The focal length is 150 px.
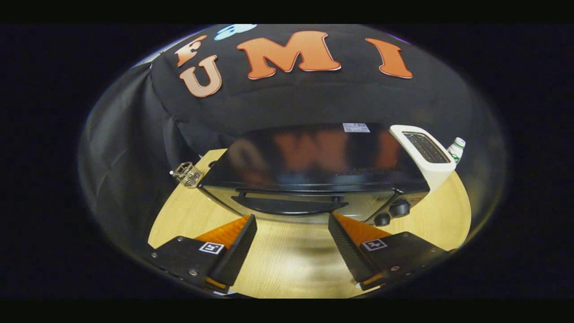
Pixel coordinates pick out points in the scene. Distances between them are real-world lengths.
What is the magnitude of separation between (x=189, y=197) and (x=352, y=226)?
588mm

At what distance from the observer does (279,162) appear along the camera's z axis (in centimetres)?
24.0

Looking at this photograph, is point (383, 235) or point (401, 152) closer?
point (383, 235)

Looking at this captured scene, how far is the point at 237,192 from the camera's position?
0.692ft

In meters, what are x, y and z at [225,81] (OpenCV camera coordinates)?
(-0.282, -0.424, 0.486)

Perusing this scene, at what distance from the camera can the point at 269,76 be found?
17.87 inches

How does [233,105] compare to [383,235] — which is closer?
[383,235]

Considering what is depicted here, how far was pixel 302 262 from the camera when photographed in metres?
0.247

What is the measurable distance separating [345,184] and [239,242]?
0.470ft

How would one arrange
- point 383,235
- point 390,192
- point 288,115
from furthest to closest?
point 288,115 → point 390,192 → point 383,235

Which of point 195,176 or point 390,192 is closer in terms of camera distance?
point 390,192

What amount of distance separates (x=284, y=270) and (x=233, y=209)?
193 millimetres

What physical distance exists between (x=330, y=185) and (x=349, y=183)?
2.5cm

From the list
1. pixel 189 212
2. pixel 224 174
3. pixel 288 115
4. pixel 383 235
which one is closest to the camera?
pixel 383 235

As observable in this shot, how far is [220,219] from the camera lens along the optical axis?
372mm

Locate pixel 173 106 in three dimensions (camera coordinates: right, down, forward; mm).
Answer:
(-737, -438, 626)

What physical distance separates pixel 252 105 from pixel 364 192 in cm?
59.2

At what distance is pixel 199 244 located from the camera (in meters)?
0.070

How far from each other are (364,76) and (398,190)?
0.488 meters

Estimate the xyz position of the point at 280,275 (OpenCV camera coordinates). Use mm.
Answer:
(-20, 262, 227)

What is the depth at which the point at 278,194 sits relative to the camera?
189mm

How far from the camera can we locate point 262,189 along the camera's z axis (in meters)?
0.197

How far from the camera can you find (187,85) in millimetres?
503
